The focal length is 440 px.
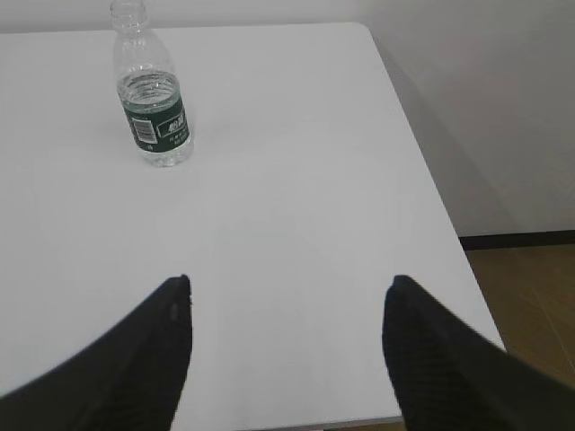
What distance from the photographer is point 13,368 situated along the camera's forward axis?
0.34 metres

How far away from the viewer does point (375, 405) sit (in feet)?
1.09

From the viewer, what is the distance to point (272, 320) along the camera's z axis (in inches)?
14.84

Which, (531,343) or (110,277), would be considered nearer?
(110,277)

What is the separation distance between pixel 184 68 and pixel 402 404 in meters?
0.59

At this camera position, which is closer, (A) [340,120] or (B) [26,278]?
(B) [26,278]

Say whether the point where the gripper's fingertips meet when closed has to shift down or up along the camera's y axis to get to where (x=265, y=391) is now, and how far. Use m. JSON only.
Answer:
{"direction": "down", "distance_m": 0.121}

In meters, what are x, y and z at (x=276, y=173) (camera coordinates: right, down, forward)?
(-0.015, -0.028, 0.493)

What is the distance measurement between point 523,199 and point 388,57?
2.072ft

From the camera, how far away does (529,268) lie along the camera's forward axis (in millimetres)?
1352

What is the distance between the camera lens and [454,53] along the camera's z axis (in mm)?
782

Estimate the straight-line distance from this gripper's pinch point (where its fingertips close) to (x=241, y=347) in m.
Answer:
0.26

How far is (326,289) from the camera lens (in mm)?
398

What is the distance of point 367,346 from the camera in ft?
1.19

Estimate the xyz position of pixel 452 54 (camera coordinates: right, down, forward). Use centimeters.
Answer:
(28.7, -25.6, 78.3)

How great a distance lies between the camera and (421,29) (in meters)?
0.74

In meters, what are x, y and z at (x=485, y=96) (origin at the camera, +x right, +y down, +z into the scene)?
(0.383, -0.201, 0.867)

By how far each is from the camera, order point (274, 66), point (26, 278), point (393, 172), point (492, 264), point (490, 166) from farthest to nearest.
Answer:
point (492, 264)
point (490, 166)
point (274, 66)
point (393, 172)
point (26, 278)

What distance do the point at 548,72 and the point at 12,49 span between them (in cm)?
90.5

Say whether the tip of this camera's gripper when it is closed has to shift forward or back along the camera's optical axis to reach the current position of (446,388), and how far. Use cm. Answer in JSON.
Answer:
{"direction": "back", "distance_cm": 4.1}

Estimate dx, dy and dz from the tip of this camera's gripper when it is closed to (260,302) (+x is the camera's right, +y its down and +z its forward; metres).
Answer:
(-0.025, 0.065, 0.267)

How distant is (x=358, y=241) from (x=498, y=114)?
0.63m

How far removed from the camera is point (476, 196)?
1129 millimetres

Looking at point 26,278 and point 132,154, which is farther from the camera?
point 132,154

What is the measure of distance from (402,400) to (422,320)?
0.03 meters

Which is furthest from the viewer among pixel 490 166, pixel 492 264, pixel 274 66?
pixel 492 264

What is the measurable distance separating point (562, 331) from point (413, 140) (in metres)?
1.01
